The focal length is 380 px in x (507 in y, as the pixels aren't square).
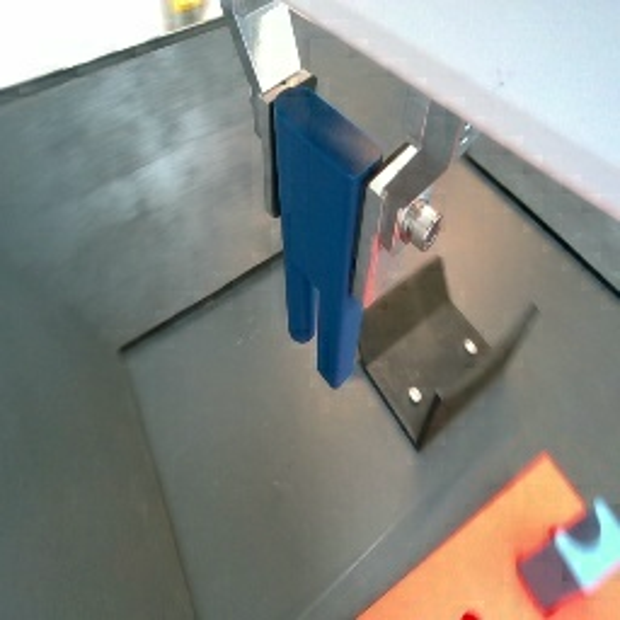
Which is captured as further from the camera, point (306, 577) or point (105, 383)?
point (105, 383)

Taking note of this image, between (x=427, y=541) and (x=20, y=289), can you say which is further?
(x=20, y=289)

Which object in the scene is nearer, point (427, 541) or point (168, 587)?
point (168, 587)

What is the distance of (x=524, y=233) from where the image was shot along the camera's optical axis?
0.475 meters

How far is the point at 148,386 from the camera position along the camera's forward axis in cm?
37.5

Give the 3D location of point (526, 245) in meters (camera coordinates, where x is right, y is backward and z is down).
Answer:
(0.276, -0.465, -0.062)

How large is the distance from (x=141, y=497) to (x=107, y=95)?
291 millimetres

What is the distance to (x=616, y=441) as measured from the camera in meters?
0.345

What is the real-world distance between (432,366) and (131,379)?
300mm

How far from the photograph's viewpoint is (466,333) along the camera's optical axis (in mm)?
394

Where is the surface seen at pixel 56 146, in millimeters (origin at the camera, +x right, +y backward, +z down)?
(-235, -358, -119)

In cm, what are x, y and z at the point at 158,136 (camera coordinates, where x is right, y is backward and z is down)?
(-15.0, -39.3, -13.7)

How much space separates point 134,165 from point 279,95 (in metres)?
0.309

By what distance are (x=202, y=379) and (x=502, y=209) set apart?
0.411 metres

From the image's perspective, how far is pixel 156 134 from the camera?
0.392 m

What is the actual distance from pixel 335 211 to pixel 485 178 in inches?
19.23

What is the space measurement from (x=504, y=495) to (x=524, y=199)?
332 millimetres

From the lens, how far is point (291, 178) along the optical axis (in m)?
0.133

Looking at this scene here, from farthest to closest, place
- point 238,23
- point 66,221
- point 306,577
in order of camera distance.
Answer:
point 66,221 > point 306,577 > point 238,23

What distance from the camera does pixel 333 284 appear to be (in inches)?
5.57

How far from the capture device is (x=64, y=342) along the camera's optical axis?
33.7 cm

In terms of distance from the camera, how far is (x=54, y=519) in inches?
9.66

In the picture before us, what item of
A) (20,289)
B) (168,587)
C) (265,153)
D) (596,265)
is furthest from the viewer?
(596,265)
